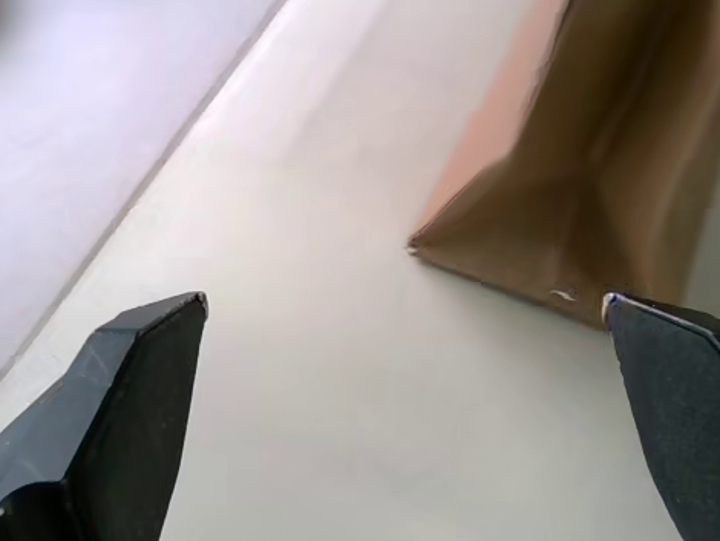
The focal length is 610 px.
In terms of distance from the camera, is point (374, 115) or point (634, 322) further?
point (374, 115)

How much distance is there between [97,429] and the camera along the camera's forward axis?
0.062 m

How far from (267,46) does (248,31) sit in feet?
0.050

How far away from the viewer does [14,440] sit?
0.203 feet

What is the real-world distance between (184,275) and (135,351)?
0.169m

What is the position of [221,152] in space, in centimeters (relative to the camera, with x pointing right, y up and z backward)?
(-6.1, 5.2, -26.9)

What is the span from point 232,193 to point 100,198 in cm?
5.7

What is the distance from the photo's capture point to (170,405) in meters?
0.083

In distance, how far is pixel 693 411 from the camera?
0.259 feet

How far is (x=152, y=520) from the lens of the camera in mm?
75

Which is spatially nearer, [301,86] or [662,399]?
[662,399]

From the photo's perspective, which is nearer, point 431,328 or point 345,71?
point 431,328

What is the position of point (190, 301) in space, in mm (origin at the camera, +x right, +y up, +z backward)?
(-27, -5, -96)

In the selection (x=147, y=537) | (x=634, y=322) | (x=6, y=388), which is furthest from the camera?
(x=6, y=388)

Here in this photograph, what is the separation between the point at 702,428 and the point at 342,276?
163mm

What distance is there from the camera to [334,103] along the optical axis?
0.913ft

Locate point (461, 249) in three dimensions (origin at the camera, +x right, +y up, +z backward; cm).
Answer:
(3.8, 0.8, -22.9)

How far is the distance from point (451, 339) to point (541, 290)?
3.8cm

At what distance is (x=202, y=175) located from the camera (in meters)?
0.263

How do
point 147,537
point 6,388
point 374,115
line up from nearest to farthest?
point 147,537 < point 6,388 < point 374,115

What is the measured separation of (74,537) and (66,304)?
0.194 metres

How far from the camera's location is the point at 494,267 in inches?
8.82

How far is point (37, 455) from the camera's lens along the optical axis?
2.35 inches
